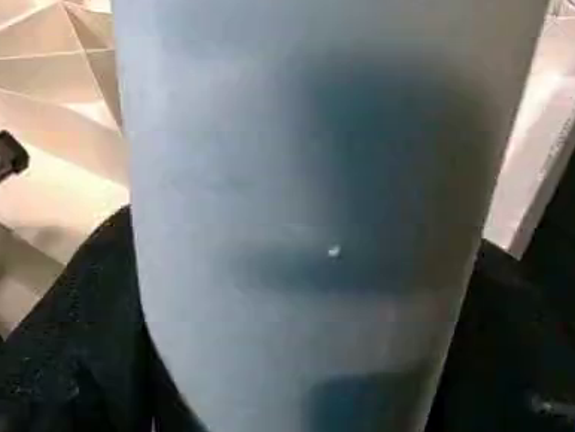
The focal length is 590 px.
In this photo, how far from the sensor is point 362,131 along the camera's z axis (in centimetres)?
5.1

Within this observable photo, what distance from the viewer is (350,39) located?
0.152 feet

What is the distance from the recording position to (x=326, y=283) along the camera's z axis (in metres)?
0.058

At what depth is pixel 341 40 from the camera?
0.153 ft

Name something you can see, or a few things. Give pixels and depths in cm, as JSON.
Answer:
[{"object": "close leg", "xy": [338, 163], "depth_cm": 5.2}]

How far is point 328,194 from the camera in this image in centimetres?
5.4

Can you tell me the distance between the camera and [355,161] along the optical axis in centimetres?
5.2

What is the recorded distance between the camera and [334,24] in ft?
0.150
